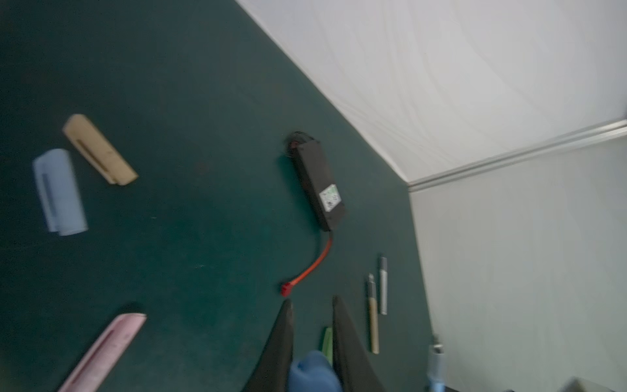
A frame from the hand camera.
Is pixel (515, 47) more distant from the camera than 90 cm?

No.

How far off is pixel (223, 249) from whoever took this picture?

About 24.2 cm.

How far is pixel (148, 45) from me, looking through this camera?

About 24.0 cm.

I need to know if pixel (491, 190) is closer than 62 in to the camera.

Yes.

